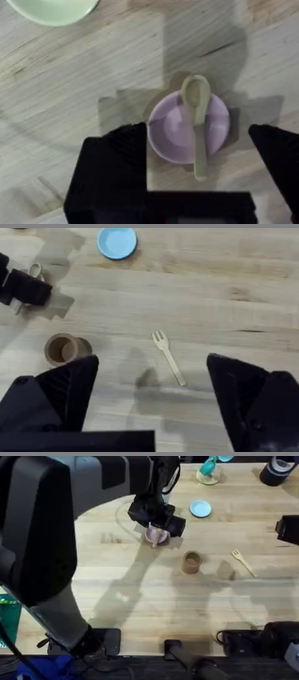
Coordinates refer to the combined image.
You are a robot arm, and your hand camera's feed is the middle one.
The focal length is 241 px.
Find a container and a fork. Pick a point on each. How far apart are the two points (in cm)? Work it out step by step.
Container: pixel (63, 350), depth ≈ 43.4 cm
Fork: pixel (168, 354), depth ≈ 45.0 cm
Difference across the image ≈ 19.2 cm
Depth difference = 45.0 - 43.4 = 1.6 cm
Distance = √(difference across the image² + depth difference²) = √(19.2² + 1.6²) = 19.3 cm
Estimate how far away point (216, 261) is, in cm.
47.9
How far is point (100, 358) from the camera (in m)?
0.457
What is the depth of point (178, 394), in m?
0.443
